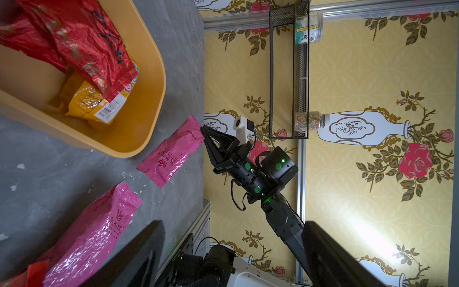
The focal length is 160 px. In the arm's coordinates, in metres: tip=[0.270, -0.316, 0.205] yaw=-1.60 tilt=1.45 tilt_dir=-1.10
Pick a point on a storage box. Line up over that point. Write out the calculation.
Storage box: pixel (151, 74)
Spot straight below the gripper: left of the image
Error right in the image ~ 0.134 m
Error up in the image ~ 0.150 m
Image right, in the arm's axes = (cos(yaw), sin(yaw)) = (cos(-1.60), sin(-1.60)) = (-0.029, -1.000)
Image up, in the arm's axes = (-sin(yaw), cos(yaw)) = (1.000, -0.029)
Move = error right * image right + error up * image up = 0.134 * (-0.029, -1.000) + 0.150 * (1.000, -0.029) = (0.146, -0.138) m
New position = tip + move = (0.270, -0.316) + (0.146, -0.138) = (0.416, -0.454) m
Distance to move = sqrt(0.146**2 + (-0.138)**2) = 0.201 m
Lined up before moving (within 0.02 m)? 0.201 >= 0.02, so no
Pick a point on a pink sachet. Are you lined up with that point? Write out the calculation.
Pink sachet: pixel (171, 151)
Spot straight below the gripper: left of the image
Error right in the image ~ 0.175 m
Error up in the image ~ 0.036 m
Image right, in the arm's axes = (cos(yaw), sin(yaw)) = (cos(-1.60), sin(-1.60)) = (-0.029, -1.000)
Image up, in the arm's axes = (-sin(yaw), cos(yaw)) = (1.000, -0.029)
Move = error right * image right + error up * image up = 0.175 * (-0.029, -1.000) + 0.036 * (1.000, -0.029) = (0.031, -0.176) m
New position = tip + move = (0.270, -0.316) + (0.031, -0.176) = (0.301, -0.492) m
Distance to move = sqrt(0.031**2 + (-0.176)**2) = 0.179 m
Lined up (within 0.02 m)? 0.179 >= 0.02, so no
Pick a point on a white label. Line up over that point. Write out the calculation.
White label: pixel (110, 109)
Spot straight below the gripper: left of the image
Error right in the image ~ 0.083 m
Error up in the image ~ 0.089 m
Image right, in the arm's axes = (cos(yaw), sin(yaw)) = (cos(-1.60), sin(-1.60)) = (-0.029, -1.000)
Image up, in the arm's axes = (-sin(yaw), cos(yaw)) = (1.000, -0.029)
Move = error right * image right + error up * image up = 0.083 * (-0.029, -1.000) + 0.089 * (1.000, -0.029) = (0.087, -0.086) m
New position = tip + move = (0.270, -0.316) + (0.087, -0.086) = (0.357, -0.402) m
Distance to move = sqrt(0.087**2 + (-0.086)**2) = 0.122 m
Lined up before moving (within 0.02 m)? 0.122 >= 0.02, so no
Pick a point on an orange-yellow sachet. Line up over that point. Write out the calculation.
Orange-yellow sachet: pixel (84, 101)
Spot straight below the gripper: left of the image
Error right in the image ~ 0.058 m
Error up in the image ~ 0.093 m
Image right, in the arm's axes = (cos(yaw), sin(yaw)) = (cos(-1.60), sin(-1.60)) = (-0.029, -1.000)
Image up, in the arm's axes = (-sin(yaw), cos(yaw)) = (1.000, -0.029)
Move = error right * image right + error up * image up = 0.058 * (-0.029, -1.000) + 0.093 * (1.000, -0.029) = (0.091, -0.061) m
New position = tip + move = (0.270, -0.316) + (0.091, -0.061) = (0.361, -0.377) m
Distance to move = sqrt(0.091**2 + (-0.061)**2) = 0.110 m
Lined up before moving (within 0.02 m)? 0.110 >= 0.02, so no
